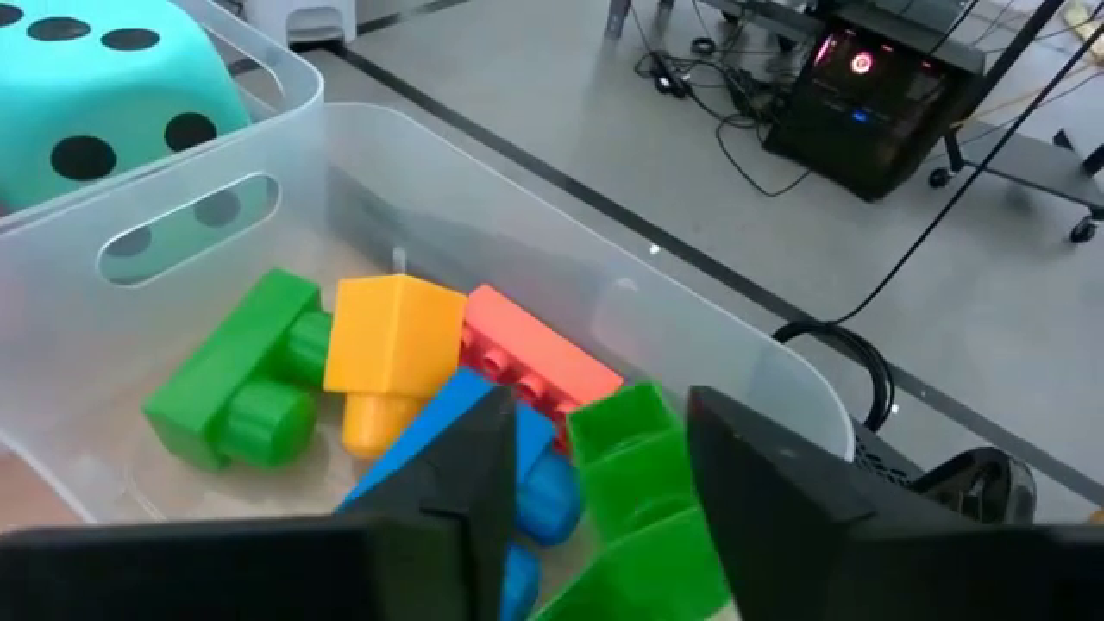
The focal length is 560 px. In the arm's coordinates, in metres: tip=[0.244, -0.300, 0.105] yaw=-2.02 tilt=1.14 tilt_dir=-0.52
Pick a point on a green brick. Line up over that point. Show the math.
Green brick: at (647, 499)
Spot straight below the gripper: (539, 578)
Gap right in the image ≈ 0.018 m
Gap up in the image ≈ -0.001 m
Image right, in the arm's axes = (cos(yaw), sin(yaw)) = (cos(-2.02), sin(-2.02)) = (-0.434, -0.901)
Image up, in the arm's axes = (-sin(yaw), cos(yaw)) = (0.901, -0.434)
Move = gap right · image right + gap up · image up = 0.018 · (-0.434, -0.901) + (-0.001) · (0.901, -0.434) = (-0.009, -0.016) m
New position = tip + move = (0.244, -0.300) + (-0.009, -0.016) = (0.235, -0.316) m
Length of the move = √((-0.009)² + (-0.016)²) = 0.018 m
Lined up to begin with (within 0.02 m)? 0.018 < 0.02, so yes
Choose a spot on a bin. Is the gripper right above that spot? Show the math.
Bin: at (539, 247)
Spot straight below the gripper: (539, 578)
Gap right in the image ≈ -0.012 m
Gap up in the image ≈ 0.082 m
Image right, in the arm's axes = (cos(yaw), sin(yaw)) = (cos(-2.02), sin(-2.02)) = (-0.434, -0.901)
Image up, in the arm's axes = (-sin(yaw), cos(yaw)) = (0.901, -0.434)
Move = gap right · image right + gap up · image up = -0.012 · (-0.434, -0.901) + 0.082 · (0.901, -0.434) = (0.079, -0.025) m
New position = tip + move = (0.244, -0.300) + (0.079, -0.025) = (0.323, -0.325) m
Length of the move = √(0.079² + (-0.025)²) = 0.083 m
Lined up (within 0.02 m)? 0.083 ≥ 0.02, so no
